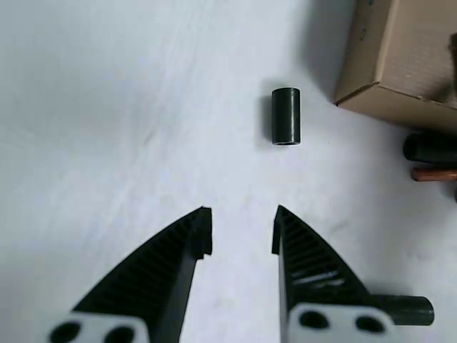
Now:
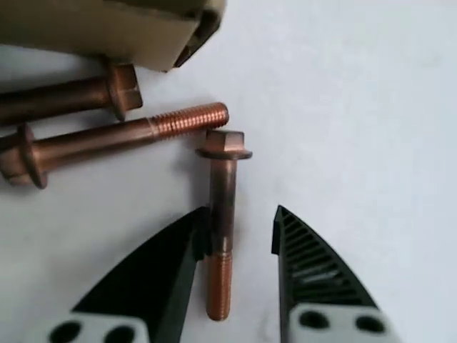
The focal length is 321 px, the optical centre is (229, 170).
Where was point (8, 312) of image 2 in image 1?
[416, 264]
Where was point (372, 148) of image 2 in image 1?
out of view
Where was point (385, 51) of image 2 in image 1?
out of view
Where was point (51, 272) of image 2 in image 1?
[438, 248]
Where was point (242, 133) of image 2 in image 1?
out of view
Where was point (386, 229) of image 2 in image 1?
out of view
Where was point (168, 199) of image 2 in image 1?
out of view
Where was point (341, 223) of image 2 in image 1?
out of view
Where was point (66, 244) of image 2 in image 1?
[446, 235]
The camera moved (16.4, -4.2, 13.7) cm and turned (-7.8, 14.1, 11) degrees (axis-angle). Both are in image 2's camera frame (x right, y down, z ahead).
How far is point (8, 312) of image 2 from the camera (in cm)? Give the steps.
Match in image 1: (416, 264)
Lens distortion: small
With the camera's turn undone = (416, 264) rotated by (7.8, -14.1, -11) degrees = (328, 186)
Shift in x = 328 − 8 = 320 px
Pixels from centre = 328 − 229 = 99 px
Depth = (focal length × move right − pixels from centre × move ahead) / shift = (321 × 16.4 − 99 × 13.7) / 320 = (5264.4 − 1356.3) / 320 = 3908.1 / 320 = 12.2 cm
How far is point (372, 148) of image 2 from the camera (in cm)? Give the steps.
Match in image 1: out of view, so can't triangulate
Estimated depth ≈ 18.2 cm
